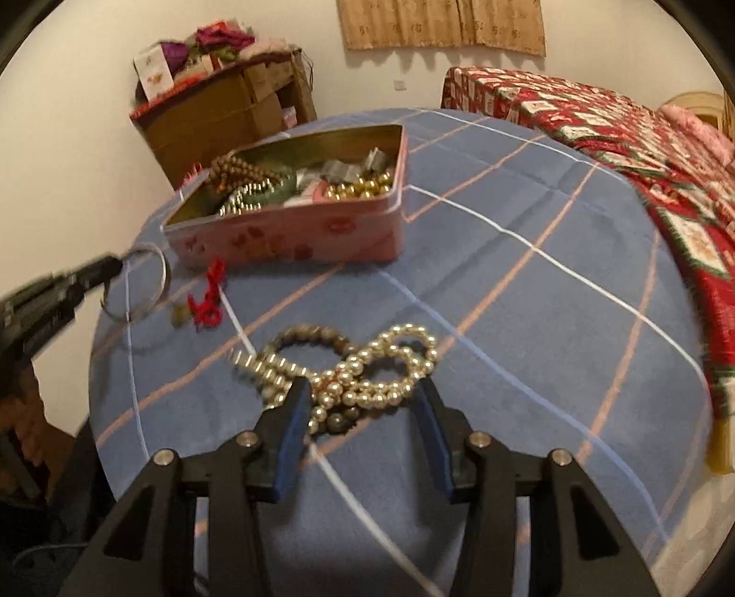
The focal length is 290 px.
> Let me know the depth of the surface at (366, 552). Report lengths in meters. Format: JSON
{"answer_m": 0.079}
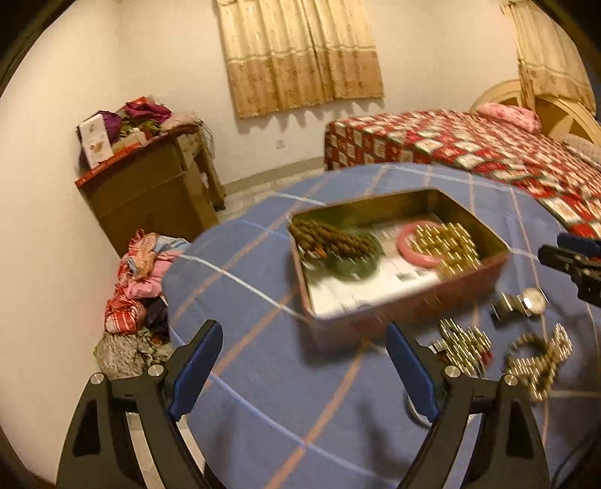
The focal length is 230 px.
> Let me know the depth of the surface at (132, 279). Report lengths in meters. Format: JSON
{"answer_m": 0.838}
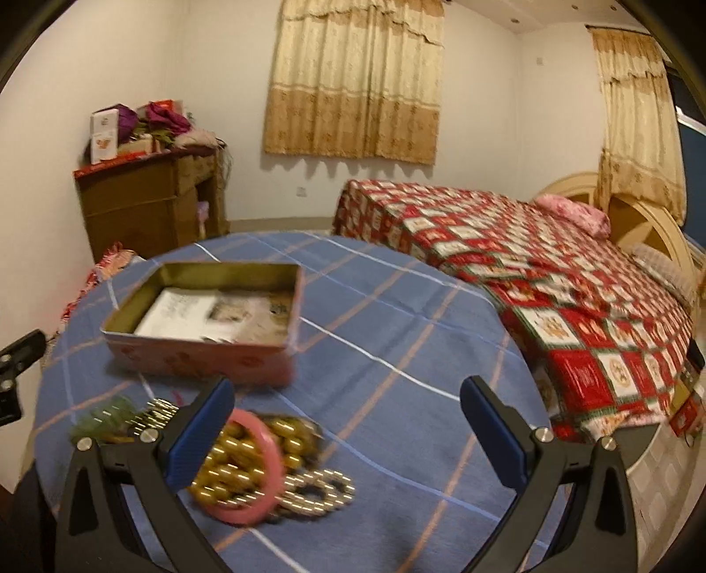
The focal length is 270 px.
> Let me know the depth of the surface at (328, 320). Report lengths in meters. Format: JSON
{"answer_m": 0.306}
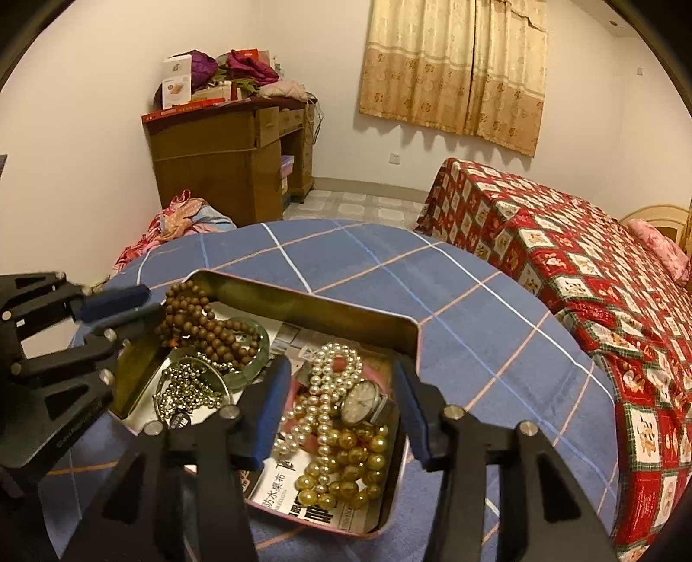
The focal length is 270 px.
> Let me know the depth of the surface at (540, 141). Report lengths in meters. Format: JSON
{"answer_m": 1.468}
